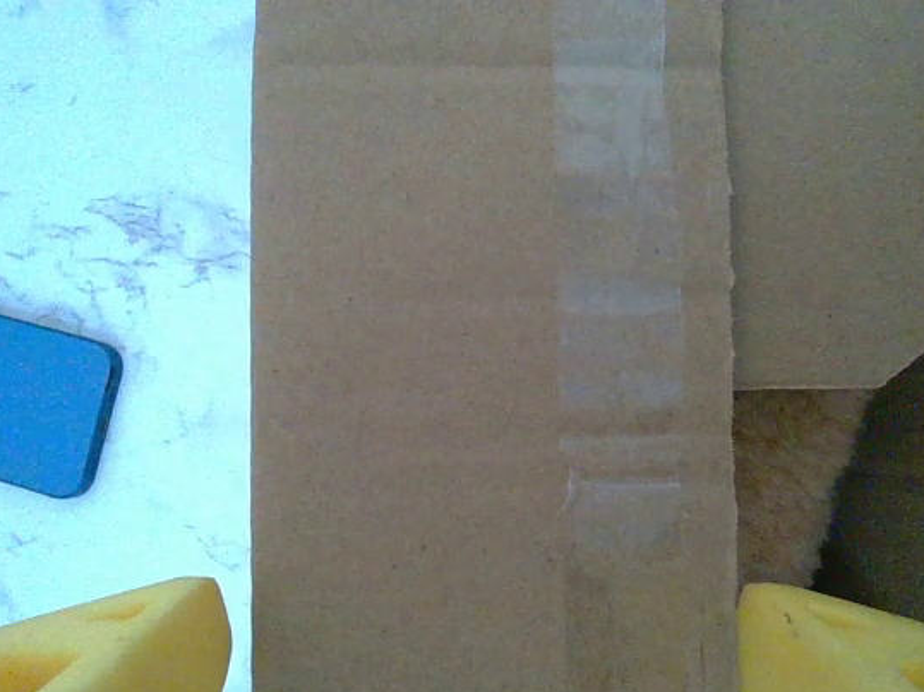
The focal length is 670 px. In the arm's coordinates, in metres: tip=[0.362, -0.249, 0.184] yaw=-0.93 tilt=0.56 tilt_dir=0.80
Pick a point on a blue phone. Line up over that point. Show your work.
Blue phone: pixel (19, 393)
Going straight down, the gripper lands at: (479, 617)
Error right in the picture ≈ -0.223 m
Error up in the picture ≈ 0.044 m
Picture right, in the arm's axes = (cos(yaw), sin(yaw)) = (cos(-0.93), sin(-0.93)) = (0.598, -0.802)
Picture up, in the arm's axes = (-sin(yaw), cos(yaw)) = (0.802, 0.598)
Move = error right × picture right + error up × picture up = -0.223 × (0.598, -0.802) + 0.044 × (0.802, 0.598) = (-0.098, 0.205) m
New position = tip + move = (0.362, -0.249) + (-0.098, 0.205) = (0.264, -0.044) m
Distance to move = √((-0.098)² + 0.205²) = 0.227 m
Lined up already (within 0.02 m)? 0.227 ≥ 0.02, so no
